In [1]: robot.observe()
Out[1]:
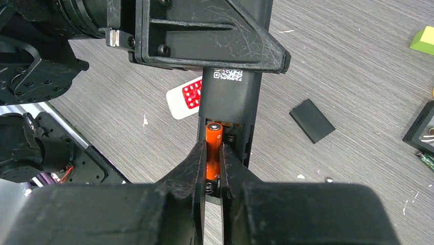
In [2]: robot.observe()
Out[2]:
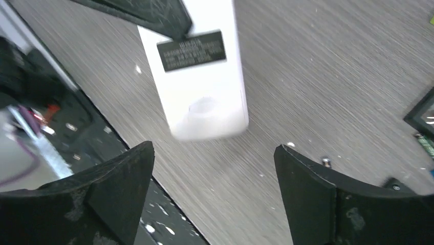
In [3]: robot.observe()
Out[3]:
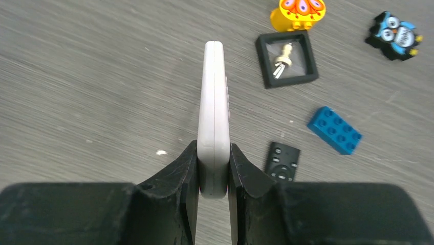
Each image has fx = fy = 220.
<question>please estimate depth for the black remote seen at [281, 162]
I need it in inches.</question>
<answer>About 11 inches</answer>
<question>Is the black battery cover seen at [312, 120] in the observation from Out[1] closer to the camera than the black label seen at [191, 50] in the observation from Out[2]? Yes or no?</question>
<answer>No</answer>
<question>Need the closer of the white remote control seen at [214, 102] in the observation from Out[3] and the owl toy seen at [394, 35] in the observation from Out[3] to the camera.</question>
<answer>The white remote control</answer>
